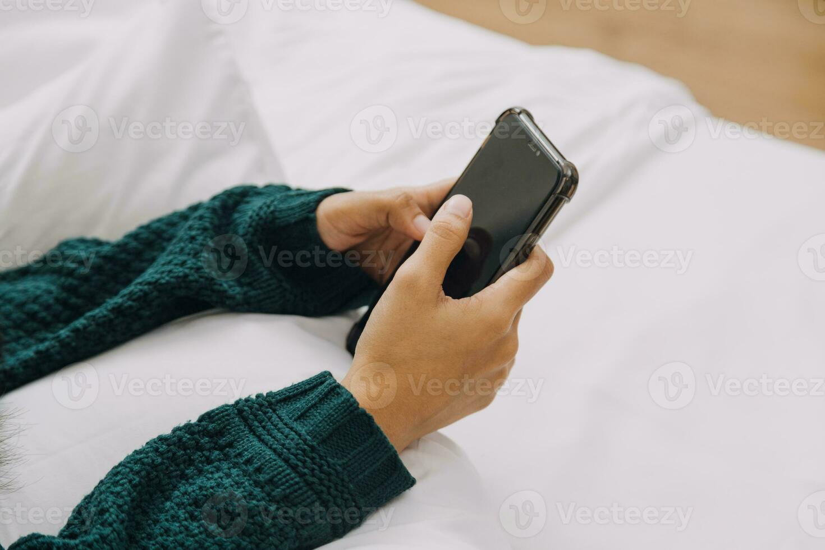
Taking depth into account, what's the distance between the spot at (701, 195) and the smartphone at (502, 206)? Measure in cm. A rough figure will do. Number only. 21
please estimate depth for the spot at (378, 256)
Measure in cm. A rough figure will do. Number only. 61
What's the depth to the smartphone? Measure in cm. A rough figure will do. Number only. 54
